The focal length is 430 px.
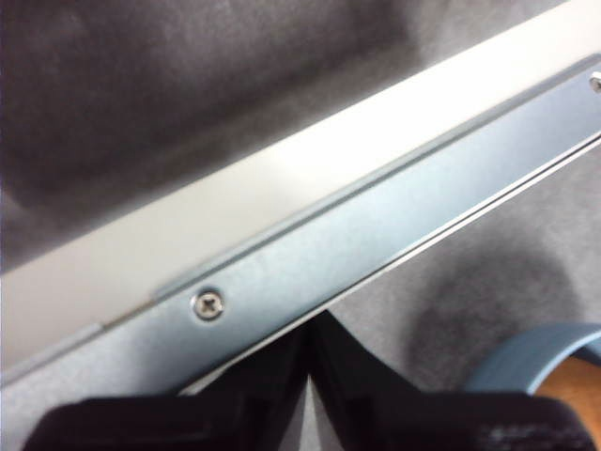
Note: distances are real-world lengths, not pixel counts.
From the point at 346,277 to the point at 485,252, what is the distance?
150 mm

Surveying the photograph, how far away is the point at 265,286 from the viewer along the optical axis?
9.3 centimetres

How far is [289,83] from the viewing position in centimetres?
19.0

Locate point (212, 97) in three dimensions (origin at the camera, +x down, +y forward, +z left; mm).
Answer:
(-55, 181, 40)

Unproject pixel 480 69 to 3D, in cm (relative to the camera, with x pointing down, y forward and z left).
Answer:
(-4.4, 12.1, -4.9)

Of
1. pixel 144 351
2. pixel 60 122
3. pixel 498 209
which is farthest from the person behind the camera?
pixel 498 209

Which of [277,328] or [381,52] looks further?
[381,52]

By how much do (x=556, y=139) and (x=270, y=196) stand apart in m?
0.073

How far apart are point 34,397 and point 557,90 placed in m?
0.138

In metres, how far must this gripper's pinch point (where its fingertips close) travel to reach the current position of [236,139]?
0.096

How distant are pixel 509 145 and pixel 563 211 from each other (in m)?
0.159

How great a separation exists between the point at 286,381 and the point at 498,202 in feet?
0.215

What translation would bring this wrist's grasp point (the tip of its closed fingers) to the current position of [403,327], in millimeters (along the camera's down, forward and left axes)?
(21, 88, -46)

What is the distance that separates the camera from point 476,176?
103mm

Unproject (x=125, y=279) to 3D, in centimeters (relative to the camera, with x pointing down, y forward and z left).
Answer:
(1.3, 10.3, 4.4)

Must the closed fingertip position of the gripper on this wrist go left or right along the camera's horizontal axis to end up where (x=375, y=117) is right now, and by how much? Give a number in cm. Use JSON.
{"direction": "right", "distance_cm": 1.8}

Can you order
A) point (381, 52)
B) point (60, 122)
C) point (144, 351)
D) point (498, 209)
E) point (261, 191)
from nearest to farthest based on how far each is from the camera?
1. point (144, 351)
2. point (261, 191)
3. point (60, 122)
4. point (381, 52)
5. point (498, 209)

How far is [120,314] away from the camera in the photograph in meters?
0.100

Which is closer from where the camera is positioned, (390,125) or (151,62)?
(390,125)

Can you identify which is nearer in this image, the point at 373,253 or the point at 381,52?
the point at 373,253

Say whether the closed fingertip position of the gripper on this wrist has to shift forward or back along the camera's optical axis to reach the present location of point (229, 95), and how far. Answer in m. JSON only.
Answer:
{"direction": "forward", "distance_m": 0.060}

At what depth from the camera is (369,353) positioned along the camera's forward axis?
3.70 inches

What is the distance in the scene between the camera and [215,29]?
180mm

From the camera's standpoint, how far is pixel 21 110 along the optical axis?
0.533 feet

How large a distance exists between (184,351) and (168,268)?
2.3cm

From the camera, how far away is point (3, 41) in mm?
160

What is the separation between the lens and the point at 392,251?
0.099 m
